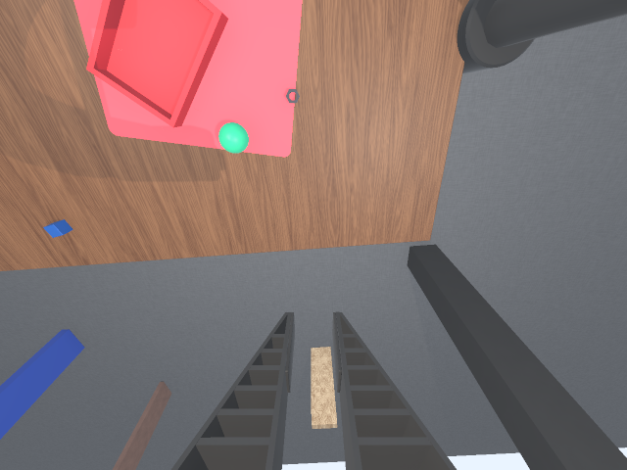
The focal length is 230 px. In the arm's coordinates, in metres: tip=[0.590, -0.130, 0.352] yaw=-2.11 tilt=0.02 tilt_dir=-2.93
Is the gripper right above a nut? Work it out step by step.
Nut: at (288, 94)
Going straight down, the gripper lands at: (310, 174)
Error right in the image ≈ -0.029 m
Error up in the image ≈ 0.109 m
Image right, in the arm's axes = (cos(yaw), sin(yaw)) = (cos(-2.11), sin(-2.11)) = (-0.513, -0.858)
Image up, in the arm's axes = (-sin(yaw), cos(yaw)) = (0.858, -0.513)
Move = error right · image right + error up · image up = -0.029 · (-0.513, -0.858) + 0.109 · (0.858, -0.513) = (0.108, -0.031) m
New position = tip + move = (0.590, -0.130) + (0.108, -0.031) = (0.698, -0.161) m
Distance to move = √(0.108² + (-0.031)²) = 0.112 m
Lined up (within 0.02 m)? 0.112 ≥ 0.02, so no
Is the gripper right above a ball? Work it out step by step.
Ball: at (233, 137)
Going straight down, the gripper lands at: (310, 174)
Error right in the image ≈ -0.102 m
Error up in the image ≈ 0.059 m
Image right, in the arm's axes = (cos(yaw), sin(yaw)) = (cos(-2.11), sin(-2.11)) = (-0.513, -0.858)
Image up, in the arm's axes = (-sin(yaw), cos(yaw)) = (0.858, -0.513)
Move = error right · image right + error up · image up = -0.102 · (-0.513, -0.858) + 0.059 · (0.858, -0.513) = (0.103, 0.057) m
New position = tip + move = (0.590, -0.130) + (0.103, 0.057) = (0.693, -0.073) m
Distance to move = √(0.103² + 0.057²) = 0.118 m
Lined up (within 0.02 m)? 0.118 ≥ 0.02, so no
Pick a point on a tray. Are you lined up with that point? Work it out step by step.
Tray: at (156, 51)
Going straight down, the gripper lands at: (310, 174)
Error right in the image ≈ -0.192 m
Error up in the image ≈ 0.155 m
Image right, in the arm's axes = (cos(yaw), sin(yaw)) = (cos(-2.11), sin(-2.11)) = (-0.513, -0.858)
Image up, in the arm's axes = (-sin(yaw), cos(yaw)) = (0.858, -0.513)
Move = error right · image right + error up · image up = -0.192 · (-0.513, -0.858) + 0.155 · (0.858, -0.513) = (0.231, 0.085) m
New position = tip + move = (0.590, -0.130) + (0.231, 0.085) = (0.821, -0.045) m
Distance to move = √(0.231² + 0.085²) = 0.246 m
Lined up (within 0.02 m)? 0.246 ≥ 0.02, so no
